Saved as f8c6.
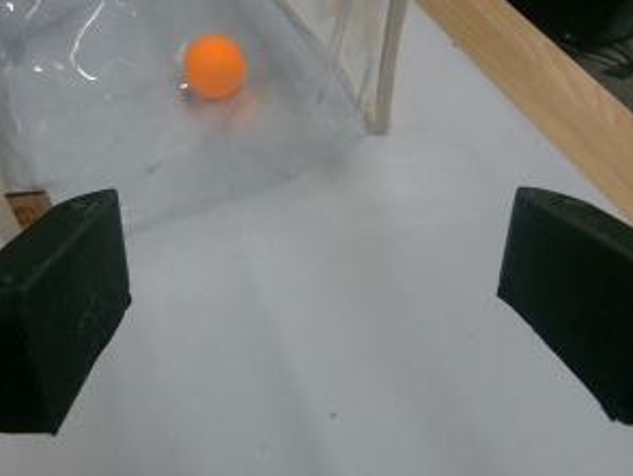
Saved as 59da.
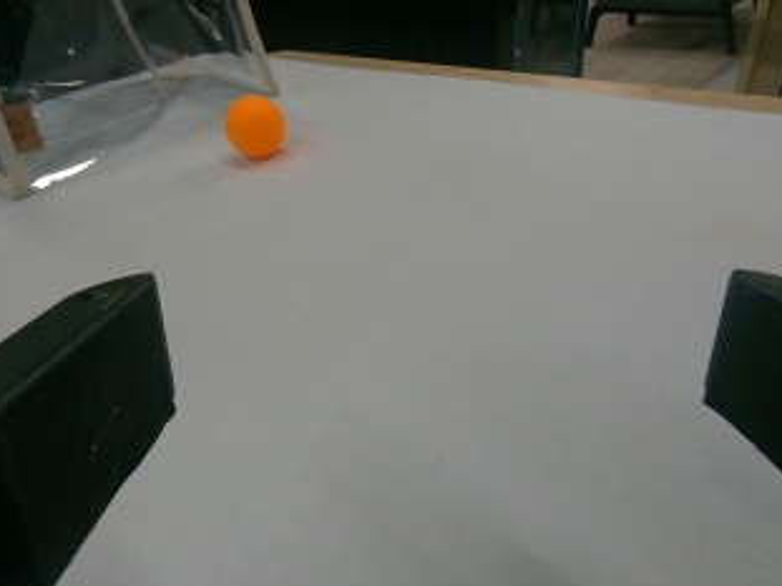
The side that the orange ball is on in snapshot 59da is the left.
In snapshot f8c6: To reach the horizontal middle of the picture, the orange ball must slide right.
